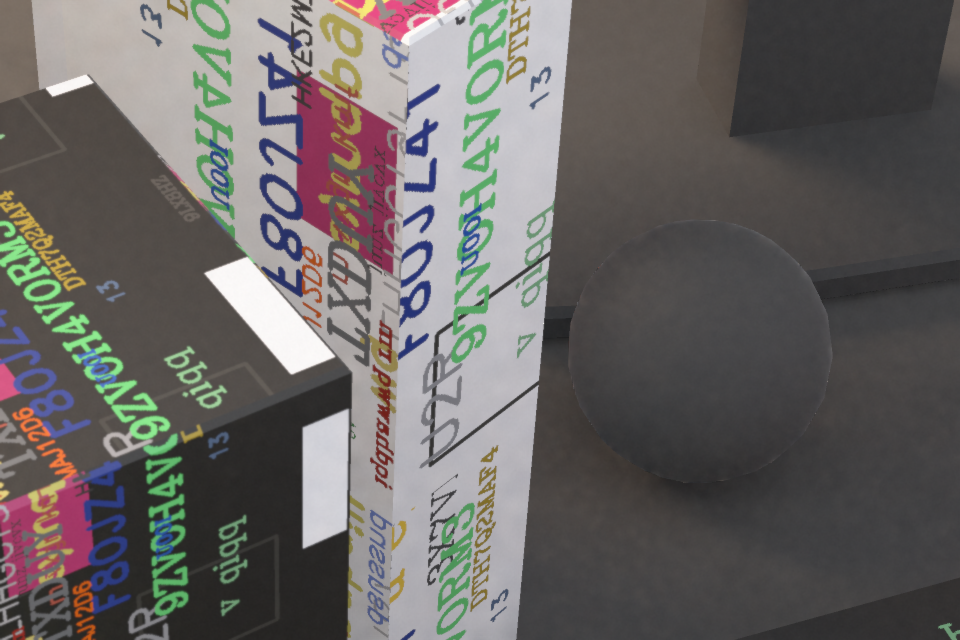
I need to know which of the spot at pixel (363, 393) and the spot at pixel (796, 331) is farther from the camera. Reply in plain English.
The spot at pixel (796, 331), it's more distant.
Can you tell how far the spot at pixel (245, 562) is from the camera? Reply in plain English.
Roughly 12.2 inches.
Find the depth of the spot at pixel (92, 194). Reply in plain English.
12.6 inches, roughly.
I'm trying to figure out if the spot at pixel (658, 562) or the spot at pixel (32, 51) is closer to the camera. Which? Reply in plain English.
That would be the spot at pixel (658, 562).
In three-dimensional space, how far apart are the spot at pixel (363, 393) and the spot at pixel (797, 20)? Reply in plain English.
~8.7 inches
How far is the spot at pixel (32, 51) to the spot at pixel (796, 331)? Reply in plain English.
About 9.5 inches apart.
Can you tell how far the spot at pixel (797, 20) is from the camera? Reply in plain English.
Its depth is about 23.9 inches.
